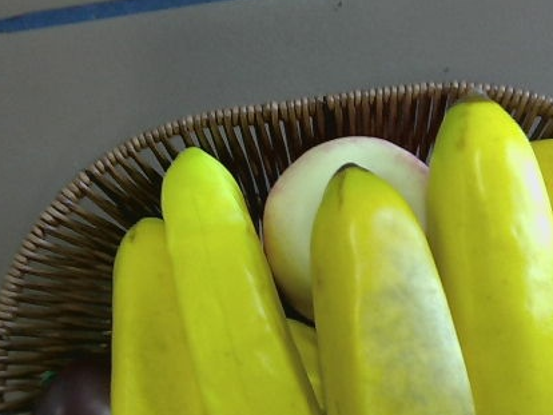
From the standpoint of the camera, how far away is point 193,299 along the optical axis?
0.215m

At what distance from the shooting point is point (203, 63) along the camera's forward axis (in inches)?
12.71

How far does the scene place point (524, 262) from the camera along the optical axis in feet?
0.611

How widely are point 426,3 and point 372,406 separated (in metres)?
0.221

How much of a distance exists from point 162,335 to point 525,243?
131mm

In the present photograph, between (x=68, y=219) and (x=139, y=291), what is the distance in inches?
2.28

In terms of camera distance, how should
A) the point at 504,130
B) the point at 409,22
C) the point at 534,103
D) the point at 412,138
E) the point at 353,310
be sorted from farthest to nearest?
the point at 409,22 > the point at 412,138 > the point at 534,103 > the point at 504,130 > the point at 353,310

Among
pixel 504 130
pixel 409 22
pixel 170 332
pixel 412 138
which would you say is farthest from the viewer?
pixel 409 22

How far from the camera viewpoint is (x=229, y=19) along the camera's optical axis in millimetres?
325

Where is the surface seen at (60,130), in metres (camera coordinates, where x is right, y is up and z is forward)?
(-0.112, 0.040, 0.324)

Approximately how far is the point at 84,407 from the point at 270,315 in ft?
0.297

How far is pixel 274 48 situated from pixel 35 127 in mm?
131

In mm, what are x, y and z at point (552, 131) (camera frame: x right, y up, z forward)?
(119, 33, 266)

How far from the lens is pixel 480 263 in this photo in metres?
0.189

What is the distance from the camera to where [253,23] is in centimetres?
32.4

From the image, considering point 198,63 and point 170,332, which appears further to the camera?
point 198,63

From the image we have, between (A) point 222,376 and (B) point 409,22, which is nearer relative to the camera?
(A) point 222,376

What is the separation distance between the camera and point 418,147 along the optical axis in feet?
0.935

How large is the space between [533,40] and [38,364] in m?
0.283

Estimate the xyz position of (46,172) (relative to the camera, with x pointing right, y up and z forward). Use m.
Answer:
(-0.119, 0.018, 0.322)

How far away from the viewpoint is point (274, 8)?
0.324 m

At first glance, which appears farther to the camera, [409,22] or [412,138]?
[409,22]

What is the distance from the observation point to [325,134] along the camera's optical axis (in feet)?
0.911
